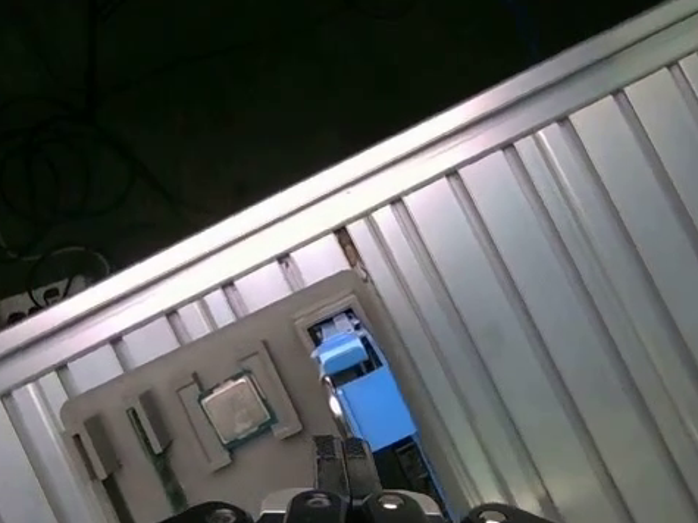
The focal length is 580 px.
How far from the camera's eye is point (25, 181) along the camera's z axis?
3.832 feet

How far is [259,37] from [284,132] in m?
0.209

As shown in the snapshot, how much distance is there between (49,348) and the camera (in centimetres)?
36.1

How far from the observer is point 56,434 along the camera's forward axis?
361 mm

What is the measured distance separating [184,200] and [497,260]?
3.029 feet

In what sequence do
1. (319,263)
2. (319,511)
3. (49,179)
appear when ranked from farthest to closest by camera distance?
(49,179) > (319,263) > (319,511)

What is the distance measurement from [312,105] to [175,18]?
343mm

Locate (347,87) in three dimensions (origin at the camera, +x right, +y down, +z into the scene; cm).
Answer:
(-0.4, -36.4, 120.3)

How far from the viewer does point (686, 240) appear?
384mm

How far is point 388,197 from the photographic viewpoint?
37.3 cm

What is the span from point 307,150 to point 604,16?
69.0 centimetres

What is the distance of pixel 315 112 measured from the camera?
1199 mm

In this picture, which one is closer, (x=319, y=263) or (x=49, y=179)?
(x=319, y=263)

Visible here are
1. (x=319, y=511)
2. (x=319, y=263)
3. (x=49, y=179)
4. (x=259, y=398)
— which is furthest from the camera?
(x=49, y=179)

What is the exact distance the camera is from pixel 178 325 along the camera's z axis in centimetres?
36.7

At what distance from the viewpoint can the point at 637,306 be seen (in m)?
0.382

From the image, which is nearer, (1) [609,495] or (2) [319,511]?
(2) [319,511]

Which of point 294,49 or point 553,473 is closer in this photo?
point 553,473

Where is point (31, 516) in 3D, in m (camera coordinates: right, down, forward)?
(-0.202, 0.163, 0.359)

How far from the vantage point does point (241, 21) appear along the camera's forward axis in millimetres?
1185

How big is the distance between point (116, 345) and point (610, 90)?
0.357m

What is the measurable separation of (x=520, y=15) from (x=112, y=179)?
3.040 feet

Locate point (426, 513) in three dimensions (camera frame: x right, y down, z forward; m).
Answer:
(0.015, 0.048, 0.114)
